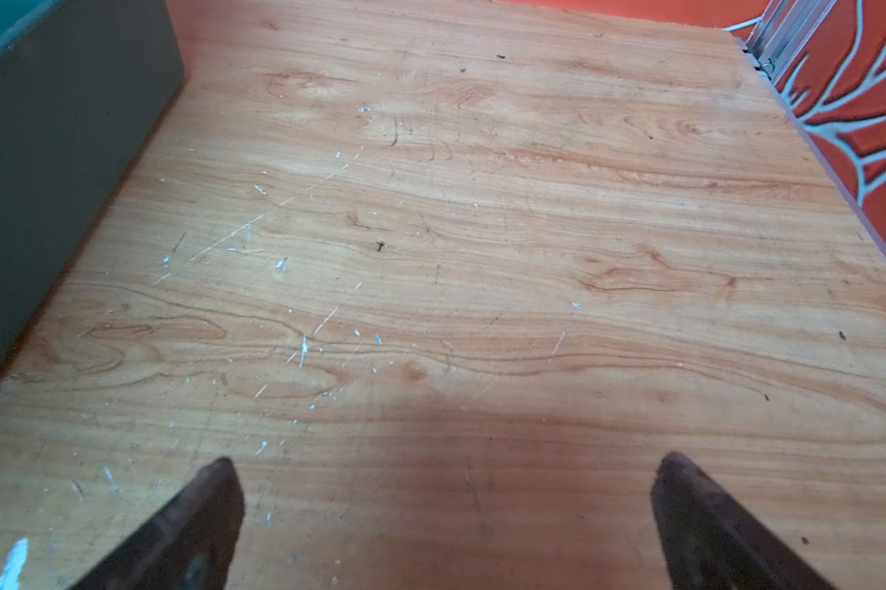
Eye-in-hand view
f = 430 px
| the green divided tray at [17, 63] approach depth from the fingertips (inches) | 4.1 |
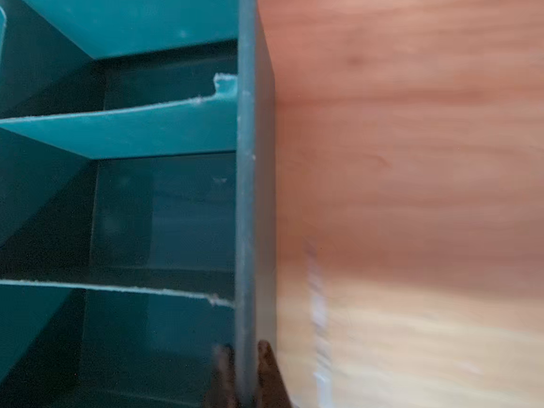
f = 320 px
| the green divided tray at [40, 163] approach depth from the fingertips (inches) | 3.1 |
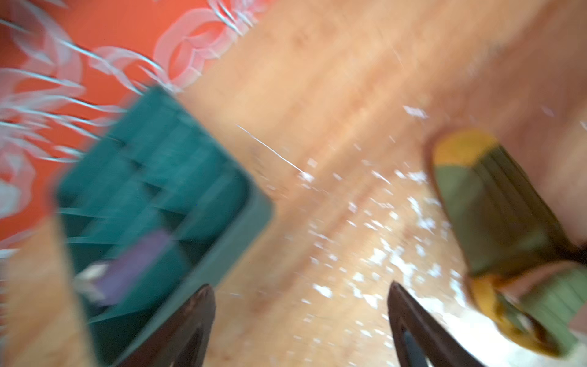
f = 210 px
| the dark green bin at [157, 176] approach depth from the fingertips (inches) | 8.7 |
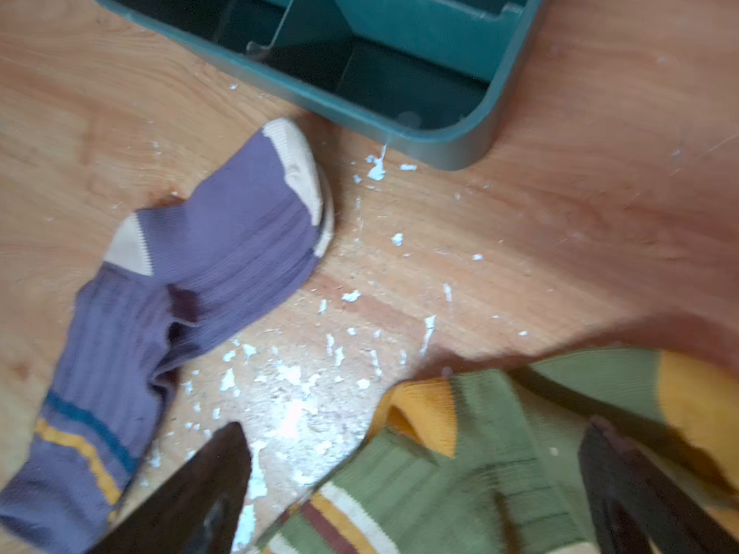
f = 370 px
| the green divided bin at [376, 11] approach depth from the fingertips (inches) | 6.6 |
